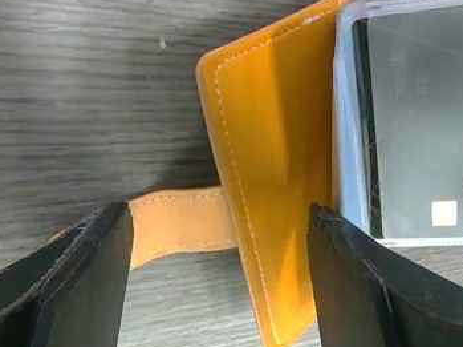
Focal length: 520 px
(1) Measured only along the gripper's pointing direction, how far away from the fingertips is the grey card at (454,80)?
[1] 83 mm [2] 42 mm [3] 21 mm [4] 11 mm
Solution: 2
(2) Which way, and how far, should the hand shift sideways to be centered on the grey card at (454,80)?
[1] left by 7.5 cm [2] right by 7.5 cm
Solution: 2
